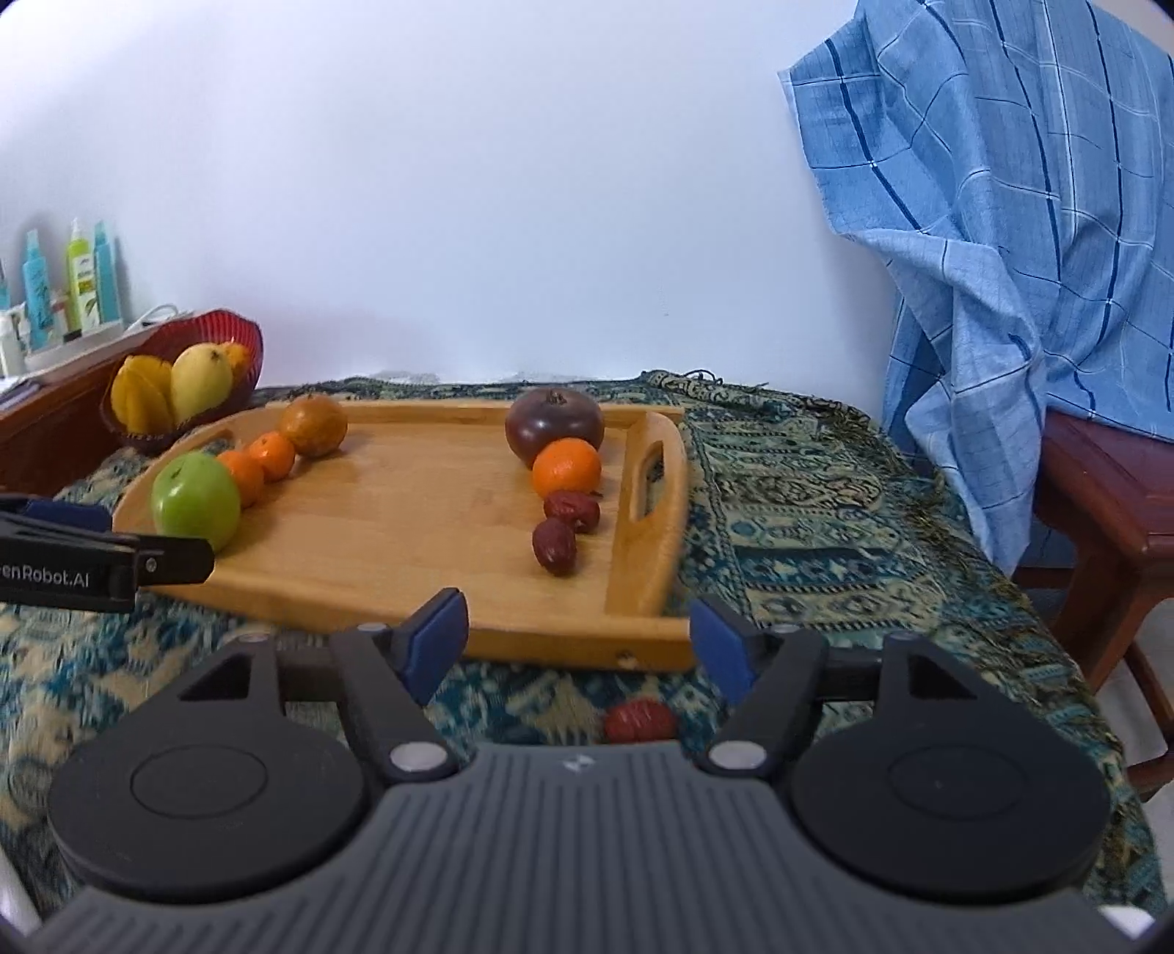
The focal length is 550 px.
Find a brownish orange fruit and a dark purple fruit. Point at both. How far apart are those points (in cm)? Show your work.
Brownish orange fruit: at (312, 424), depth: about 36.4 cm
Dark purple fruit: at (555, 428), depth: about 33.8 cm
Difference across the image: about 17.8 cm
Depth difference = 36.4 - 33.8 = 2.6 cm
Total distance = sqrt(difference across the image^2 + depth difference^2) = sqrt(17.8^2 + 2.6^2) = 18.0 cm
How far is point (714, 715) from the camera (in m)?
0.189
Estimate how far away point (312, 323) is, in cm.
67.6
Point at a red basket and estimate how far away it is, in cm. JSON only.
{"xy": [232, 328], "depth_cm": 55.6}
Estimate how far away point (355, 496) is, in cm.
33.0
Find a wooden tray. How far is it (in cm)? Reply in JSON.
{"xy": [412, 544], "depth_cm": 28.3}
